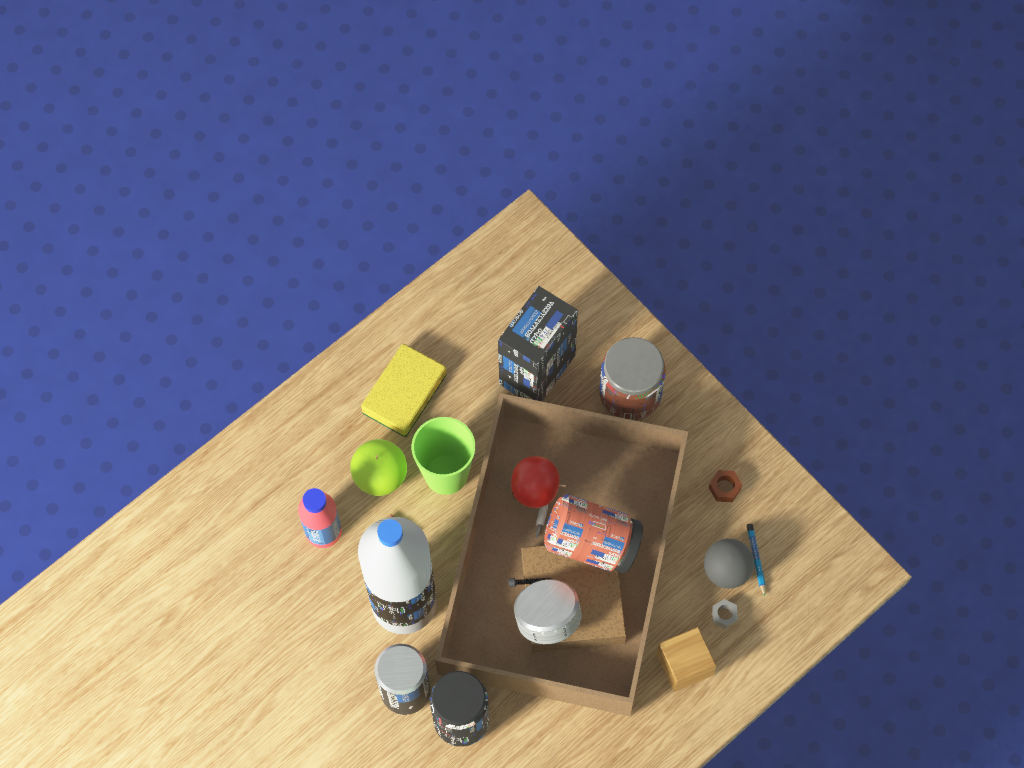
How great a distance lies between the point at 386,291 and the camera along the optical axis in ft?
12.385

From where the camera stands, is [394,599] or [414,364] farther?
[414,364]

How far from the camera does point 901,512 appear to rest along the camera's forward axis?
11.844ft

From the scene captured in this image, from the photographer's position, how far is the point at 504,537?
2.811 m

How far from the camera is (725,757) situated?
3452 millimetres

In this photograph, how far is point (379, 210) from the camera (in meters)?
3.837

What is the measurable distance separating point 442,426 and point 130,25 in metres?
1.560

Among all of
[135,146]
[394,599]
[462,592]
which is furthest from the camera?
[135,146]

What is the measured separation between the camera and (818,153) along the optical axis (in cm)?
387.4

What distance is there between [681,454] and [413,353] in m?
0.404

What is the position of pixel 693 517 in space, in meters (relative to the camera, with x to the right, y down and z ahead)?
(0.247, 0.182, 2.822)

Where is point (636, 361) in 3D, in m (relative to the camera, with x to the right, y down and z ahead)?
(0.168, -0.030, 2.794)

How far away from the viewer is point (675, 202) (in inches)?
151.11

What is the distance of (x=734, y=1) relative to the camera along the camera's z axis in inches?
157.44

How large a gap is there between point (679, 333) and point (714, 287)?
113mm

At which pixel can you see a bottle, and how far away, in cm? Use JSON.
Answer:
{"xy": [319, 518], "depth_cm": 271.3}

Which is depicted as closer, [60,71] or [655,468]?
[655,468]

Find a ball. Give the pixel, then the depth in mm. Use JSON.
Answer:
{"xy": [729, 563], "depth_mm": 2730}

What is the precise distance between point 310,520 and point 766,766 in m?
1.101
